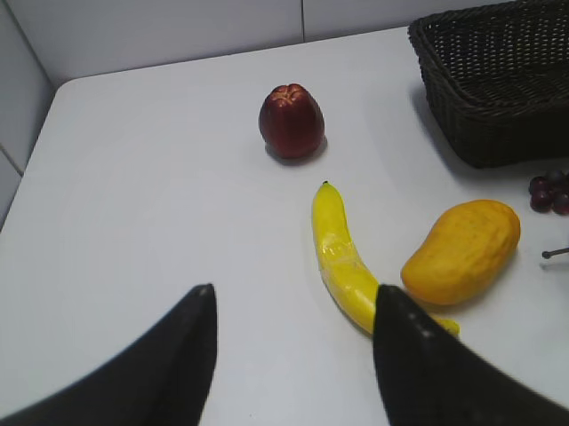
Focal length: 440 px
1. Which lateral direction should the end effector move to line up with the banana?
right
2. Is the dark red apple beyond a 20 centimetres straight-line reach from the fingertips of the gripper?
yes
